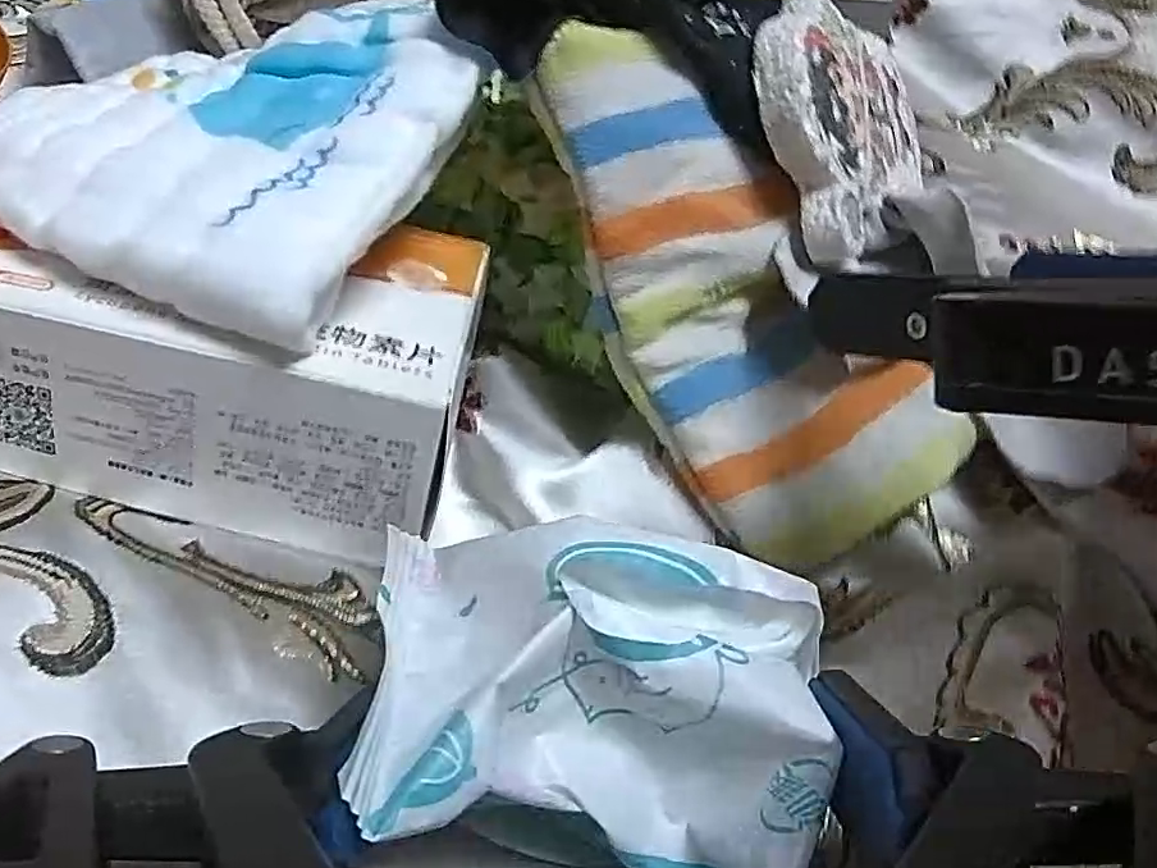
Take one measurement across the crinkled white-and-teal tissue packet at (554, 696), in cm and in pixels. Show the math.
Real size ≈ 6.3 cm
Edges: (384, 662), (842, 756)
Apparent size = √((842 − 384)² + (756 − 662)²) = 468 px
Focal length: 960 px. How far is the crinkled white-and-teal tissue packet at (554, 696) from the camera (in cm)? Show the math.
Depth = focal length × real size / apparent size = 960 × 6.3 / 468 = 12.9 cm
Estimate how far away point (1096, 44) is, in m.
0.37
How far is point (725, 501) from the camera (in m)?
0.22
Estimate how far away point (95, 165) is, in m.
0.17
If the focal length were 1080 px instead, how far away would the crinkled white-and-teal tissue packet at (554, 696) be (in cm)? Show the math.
Depth = focal length × real size / apparent size = 1080 × 6.3 / 468 = 14.5 cm
